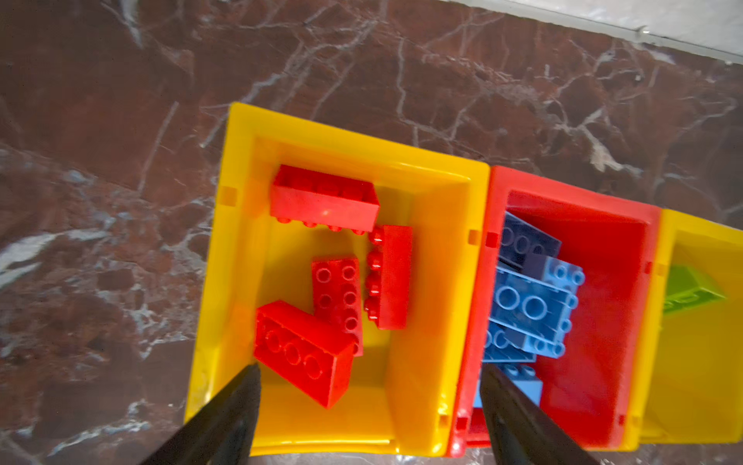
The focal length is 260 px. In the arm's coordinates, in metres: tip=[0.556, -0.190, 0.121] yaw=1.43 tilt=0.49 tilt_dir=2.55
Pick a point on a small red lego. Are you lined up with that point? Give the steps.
Small red lego: pixel (388, 260)
Where the gripper would land: (338, 309)
Gap right in the image ≈ 0.032 m
Gap up in the image ≈ 0.031 m
Image right, in the arm's axes = (cos(yaw), sin(yaw)) = (cos(1.43), sin(1.43)) = (0.140, 0.990)
Image up, in the arm's axes = (-sin(yaw), cos(yaw)) = (-0.990, 0.140)
Move = gap right · image right + gap up · image up = 0.032 · (0.140, 0.990) + 0.031 · (-0.990, 0.140) = (-0.026, 0.036) m
New position = tip + move = (0.556, -0.190) + (-0.026, 0.036) = (0.530, -0.154) m
Distance to move = √((-0.026)² + 0.036²) = 0.044 m
Lined up (within 0.02 m)? 0.044 ≥ 0.02, so no
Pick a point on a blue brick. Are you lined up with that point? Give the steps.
Blue brick: pixel (545, 268)
Where the gripper would land: (338, 309)
Gap right in the image ≈ 0.141 m
Gap up in the image ≈ 0.024 m
Image right, in the arm's axes = (cos(yaw), sin(yaw)) = (cos(1.43), sin(1.43)) = (0.140, 0.990)
Image up, in the arm's axes = (-sin(yaw), cos(yaw)) = (-0.990, 0.140)
Move = gap right · image right + gap up · image up = 0.141 · (0.140, 0.990) + 0.024 · (-0.990, 0.140) = (-0.004, 0.143) m
New position = tip + move = (0.556, -0.190) + (-0.004, 0.143) = (0.552, -0.047) m
Distance to move = √((-0.004)² + 0.143²) = 0.143 m
Lined up (within 0.02 m)? 0.143 ≥ 0.02, so no
